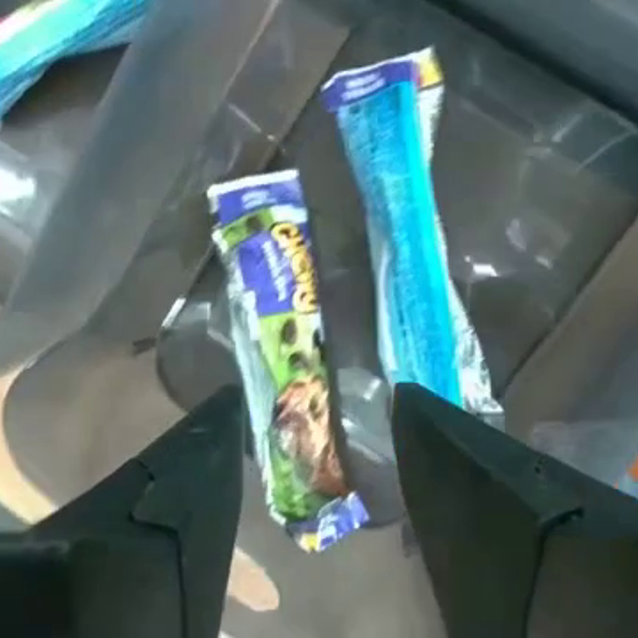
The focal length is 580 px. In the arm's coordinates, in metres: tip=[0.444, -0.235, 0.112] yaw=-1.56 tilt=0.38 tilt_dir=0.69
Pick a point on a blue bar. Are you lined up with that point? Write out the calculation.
Blue bar: pixel (410, 231)
Where the gripper would land: (372, 350)
Offset right in the picture ~ 0.012 m
Offset up in the picture ~ 0.040 m
Picture right, in the arm's axes = (cos(yaw), sin(yaw)) = (cos(-1.56), sin(-1.56)) = (0.011, -1.000)
Picture up, in the arm's axes = (-sin(yaw), cos(yaw)) = (1.000, 0.011)
Move = offset right * picture right + offset up * picture up = 0.012 * (0.011, -1.000) + 0.040 * (1.000, 0.011) = (0.040, -0.012) m
Goal = tip + move = (0.444, -0.235) + (0.040, -0.012) = (0.484, -0.247) m
Distance to move = sqrt(0.040**2 + (-0.012)**2) = 0.042 m
Lined up (within 0.02 m)? 0.042 >= 0.02, so no
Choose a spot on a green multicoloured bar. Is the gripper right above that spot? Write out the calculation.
Green multicoloured bar: pixel (287, 399)
Where the gripper would land: (372, 350)
Offset right in the picture ~ -0.027 m
Offset up in the picture ~ -0.016 m
Picture right, in the arm's axes = (cos(yaw), sin(yaw)) = (cos(-1.56), sin(-1.56)) = (0.011, -1.000)
Picture up, in the arm's axes = (-sin(yaw), cos(yaw)) = (1.000, 0.011)
Move = offset right * picture right + offset up * picture up = -0.027 * (0.011, -1.000) + (-0.016) * (1.000, 0.011) = (-0.016, 0.027) m
Goal = tip + move = (0.444, -0.235) + (-0.016, 0.027) = (0.428, -0.208) m
Distance to move = sqrt((-0.016)**2 + 0.027**2) = 0.031 m
Lined up (within 0.02 m)? 0.031 >= 0.02, so no
